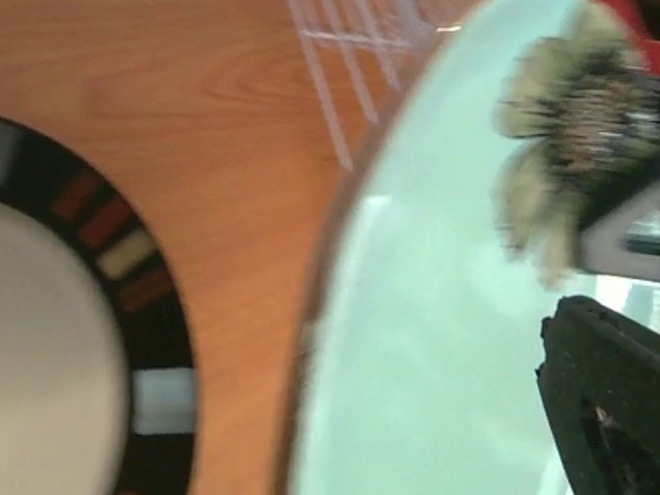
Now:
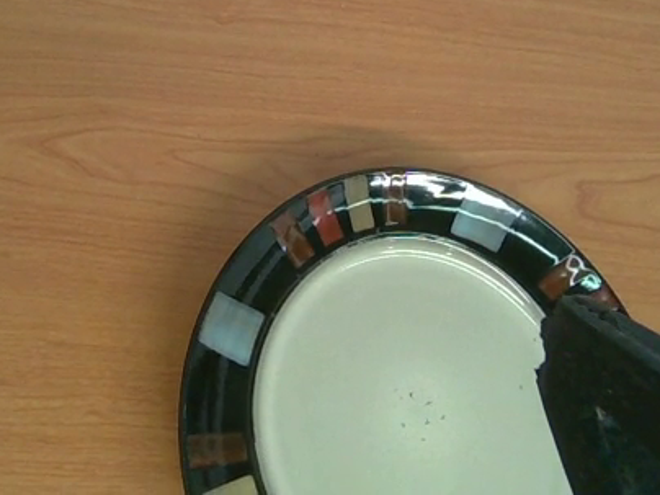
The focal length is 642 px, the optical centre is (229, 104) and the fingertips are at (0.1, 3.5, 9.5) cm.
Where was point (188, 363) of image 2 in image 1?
out of view
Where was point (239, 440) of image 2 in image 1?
out of view
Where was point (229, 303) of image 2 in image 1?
out of view
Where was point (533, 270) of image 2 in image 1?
[43, 194]
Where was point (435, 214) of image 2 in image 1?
out of view
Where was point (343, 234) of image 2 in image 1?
out of view
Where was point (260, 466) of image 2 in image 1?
out of view
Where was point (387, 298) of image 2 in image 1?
out of view
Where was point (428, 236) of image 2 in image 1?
out of view
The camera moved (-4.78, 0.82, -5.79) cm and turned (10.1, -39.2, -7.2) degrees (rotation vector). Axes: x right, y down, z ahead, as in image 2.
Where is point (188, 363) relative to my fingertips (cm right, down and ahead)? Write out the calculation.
In image 1: out of view, so can't triangulate
Depth by eye ≈ 26.4 cm
Right of the camera = (x − centre x) × depth ÷ focal length = (188 − 229) × 26.4 ÷ 642 = -1.7 cm
Down from the camera = (y − centre y) × depth ÷ focal length = (363 − 104) × 26.4 ÷ 642 = 10.7 cm
Offset = (right, down, depth) − fingertips = (-1.7, 10.7, 26.4) − (0.1, 3.5, 9.5) = (-1.8, 7.2, 16.9) cm
Is that point where the fingertips would close? no
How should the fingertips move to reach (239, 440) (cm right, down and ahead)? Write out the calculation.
In image 1: out of view, so can't triangulate
Depth by eye ≈ 26.2 cm
Right of the camera = (x − centre x) × depth ÷ focal length = (239 − 229) × 26.2 ÷ 642 = 0.4 cm
Down from the camera = (y − centre y) × depth ÷ focal length = (440 − 104) × 26.2 ÷ 642 = 13.7 cm
Offset = (right, down, depth) − fingertips = (0.4, 13.7, 26.2) − (0.1, 3.5, 9.5) = (0.3, 10.2, 16.7) cm
Is that point where the fingertips would close? no
